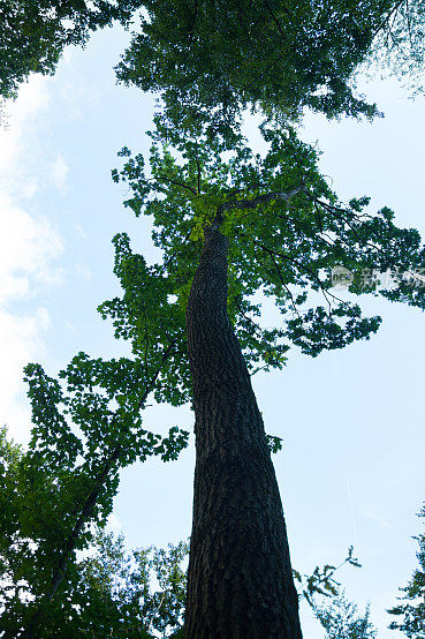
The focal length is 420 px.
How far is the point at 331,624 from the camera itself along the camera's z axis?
66.2 ft

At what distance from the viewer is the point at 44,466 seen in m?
7.92

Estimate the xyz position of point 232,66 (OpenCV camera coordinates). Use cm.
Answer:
(49, -632, 986)

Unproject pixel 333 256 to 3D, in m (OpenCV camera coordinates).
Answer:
(3.22, -1.71, 11.10)

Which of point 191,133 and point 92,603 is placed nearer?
point 92,603

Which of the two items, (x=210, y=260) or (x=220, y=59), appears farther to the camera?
(x=220, y=59)

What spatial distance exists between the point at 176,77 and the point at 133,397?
27.1 feet

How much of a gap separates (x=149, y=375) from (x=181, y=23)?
833 centimetres

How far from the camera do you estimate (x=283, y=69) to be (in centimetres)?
941

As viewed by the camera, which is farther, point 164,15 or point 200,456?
point 164,15

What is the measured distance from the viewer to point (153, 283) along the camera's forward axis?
9.87 metres

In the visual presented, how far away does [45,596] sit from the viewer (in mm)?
5492

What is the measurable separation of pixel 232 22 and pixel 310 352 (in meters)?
8.31

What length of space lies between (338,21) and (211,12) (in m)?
3.00

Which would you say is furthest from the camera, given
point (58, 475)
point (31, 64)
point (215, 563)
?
point (31, 64)

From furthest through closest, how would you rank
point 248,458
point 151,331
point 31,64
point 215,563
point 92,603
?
point 31,64 → point 151,331 → point 92,603 → point 248,458 → point 215,563

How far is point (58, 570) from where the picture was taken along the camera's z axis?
6332mm

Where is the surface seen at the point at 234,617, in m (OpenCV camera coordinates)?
(0.13, 1.80, 2.77)

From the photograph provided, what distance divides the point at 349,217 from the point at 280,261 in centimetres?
218

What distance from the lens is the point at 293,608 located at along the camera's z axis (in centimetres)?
304

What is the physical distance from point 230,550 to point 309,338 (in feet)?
27.5

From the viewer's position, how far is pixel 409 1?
339 inches

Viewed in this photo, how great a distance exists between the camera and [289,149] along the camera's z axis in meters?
10.8
